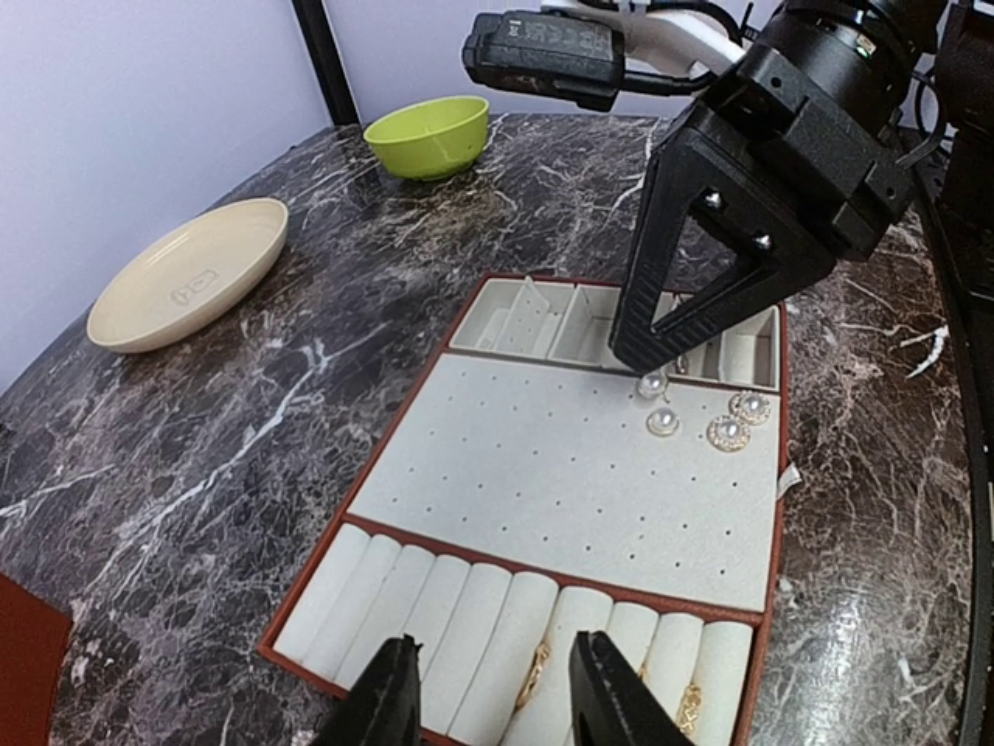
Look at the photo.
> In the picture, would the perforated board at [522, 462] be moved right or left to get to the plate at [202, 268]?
left
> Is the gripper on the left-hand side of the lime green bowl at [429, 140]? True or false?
false
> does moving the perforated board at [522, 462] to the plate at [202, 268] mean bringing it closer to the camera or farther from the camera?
farther
